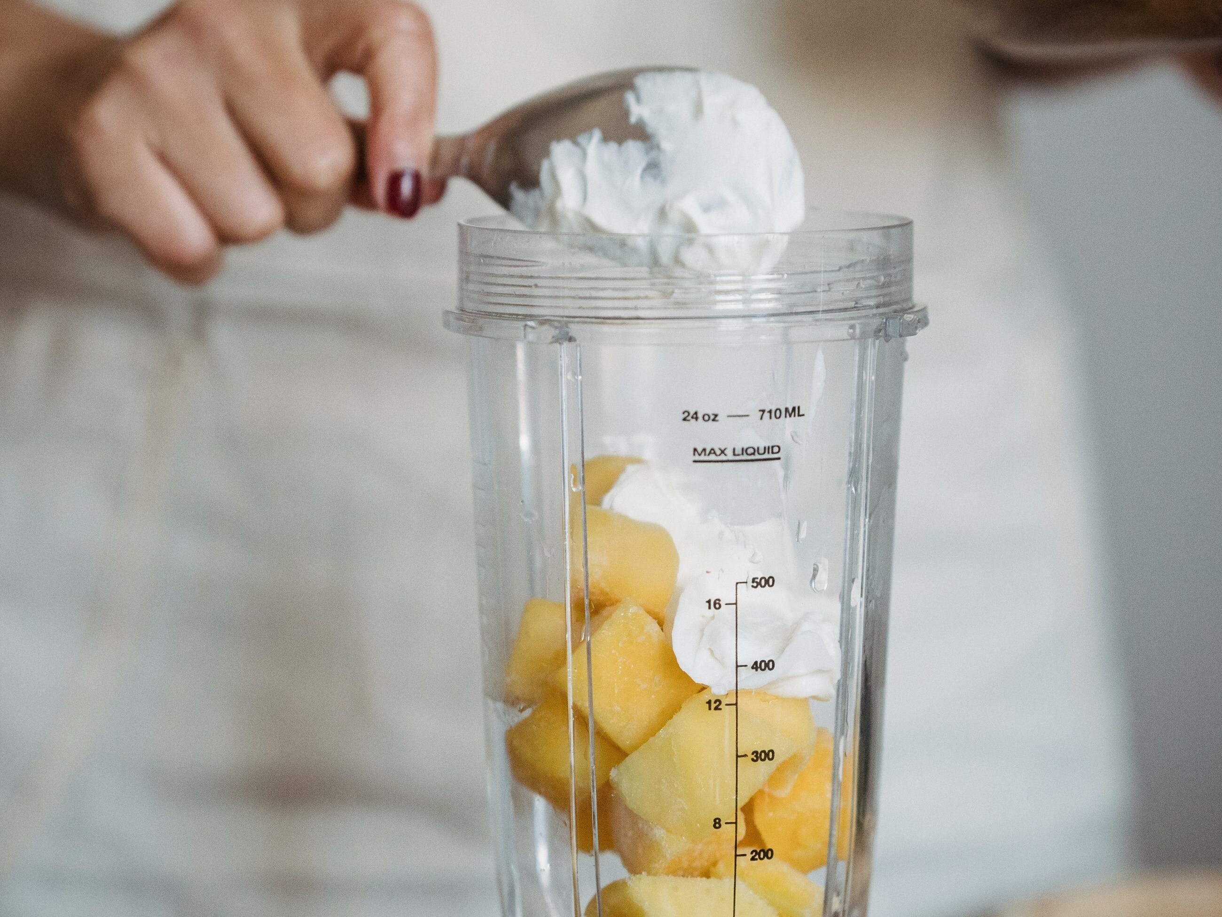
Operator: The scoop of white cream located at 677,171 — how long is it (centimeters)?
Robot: Somewhere around 5.9 cm.
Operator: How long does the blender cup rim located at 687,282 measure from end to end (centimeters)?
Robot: Looks like 8.9 cm.
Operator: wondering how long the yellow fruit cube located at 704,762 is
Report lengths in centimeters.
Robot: Roughly 4.0 cm at its longest.
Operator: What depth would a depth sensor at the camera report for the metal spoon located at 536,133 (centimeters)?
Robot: The depth is 39.6 cm.
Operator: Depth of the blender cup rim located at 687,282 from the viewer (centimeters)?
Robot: It's about 34.9 cm away.
